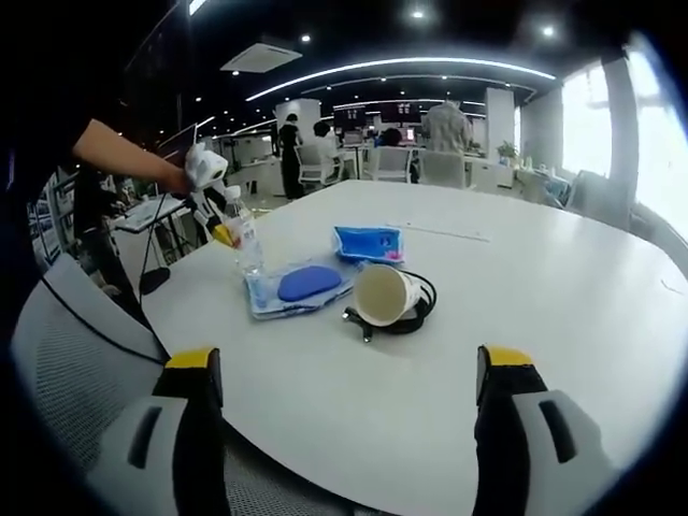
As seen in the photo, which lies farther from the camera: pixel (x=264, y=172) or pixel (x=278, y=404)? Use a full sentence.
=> Seen from the camera, of pixel (x=264, y=172) and pixel (x=278, y=404) the further one is pixel (x=264, y=172).
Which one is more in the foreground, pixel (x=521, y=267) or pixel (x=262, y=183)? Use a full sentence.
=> Of pixel (x=262, y=183) and pixel (x=521, y=267), the one nearer the lens is pixel (x=521, y=267).
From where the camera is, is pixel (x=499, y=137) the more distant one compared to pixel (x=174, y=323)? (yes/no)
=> Yes
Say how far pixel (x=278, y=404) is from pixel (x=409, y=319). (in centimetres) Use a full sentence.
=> Measured in 3D, the distance from pixel (x=278, y=404) to pixel (x=409, y=319) is 19.5 centimetres.
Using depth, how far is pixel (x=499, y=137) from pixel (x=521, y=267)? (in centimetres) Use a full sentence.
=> A string stretched from pixel (x=499, y=137) to pixel (x=521, y=267) would measure 549.3 centimetres.
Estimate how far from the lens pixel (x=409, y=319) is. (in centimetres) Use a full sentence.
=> Pixel (x=409, y=319) is at a depth of 28.7 centimetres.
